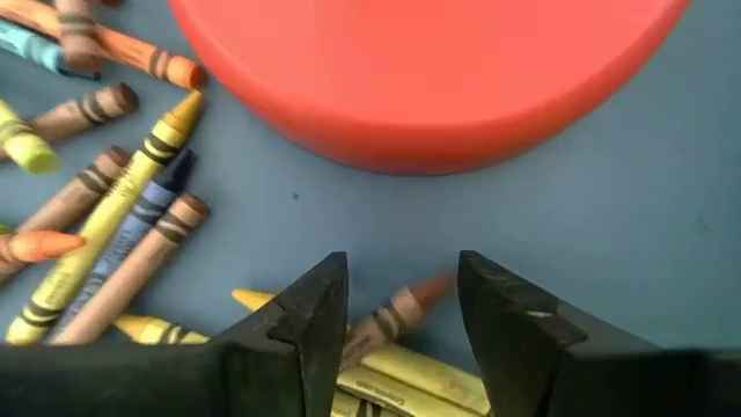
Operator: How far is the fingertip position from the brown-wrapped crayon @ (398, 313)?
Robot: I'd put it at 1.2 centimeters.
